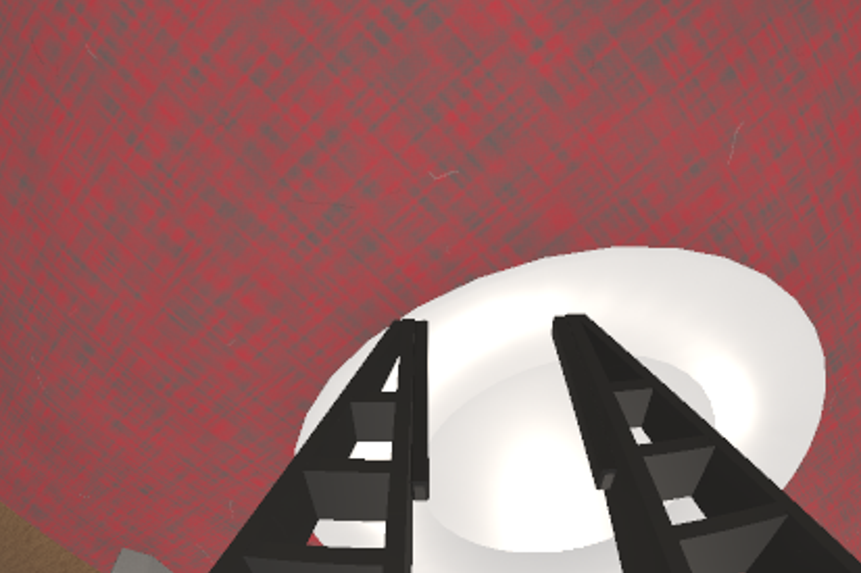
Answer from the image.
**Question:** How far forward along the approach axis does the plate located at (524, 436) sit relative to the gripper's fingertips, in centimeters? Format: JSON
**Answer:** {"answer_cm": 4.6}

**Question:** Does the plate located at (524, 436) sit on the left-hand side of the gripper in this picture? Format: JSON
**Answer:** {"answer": false}

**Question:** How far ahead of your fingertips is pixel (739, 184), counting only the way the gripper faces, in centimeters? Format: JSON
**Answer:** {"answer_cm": 5.3}

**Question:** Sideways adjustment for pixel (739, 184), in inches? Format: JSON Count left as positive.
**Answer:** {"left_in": -3.2}

